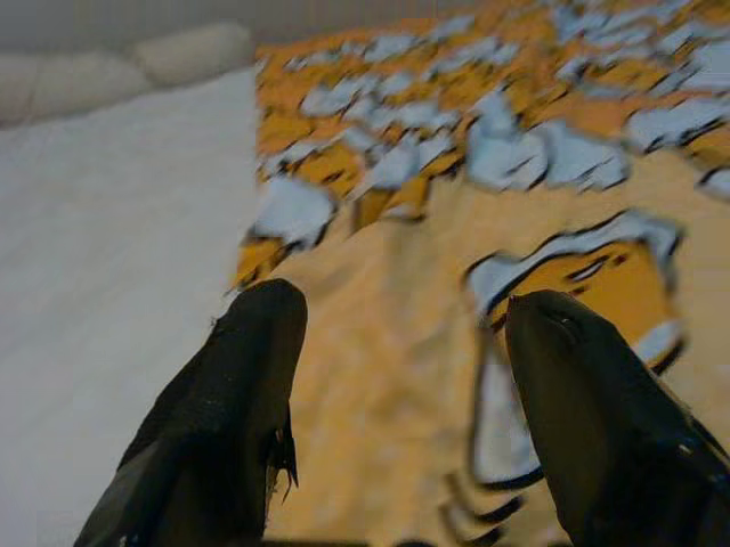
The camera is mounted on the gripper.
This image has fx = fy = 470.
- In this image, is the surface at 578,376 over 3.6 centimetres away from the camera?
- Yes
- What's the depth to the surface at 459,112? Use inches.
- 24.2 inches or so.
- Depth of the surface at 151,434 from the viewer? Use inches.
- It's about 2.4 inches away.
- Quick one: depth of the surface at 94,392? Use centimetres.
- It's about 35.5 centimetres away.
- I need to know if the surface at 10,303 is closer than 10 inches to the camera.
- No
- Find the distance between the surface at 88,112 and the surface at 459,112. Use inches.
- My estimate is 34.7 inches.
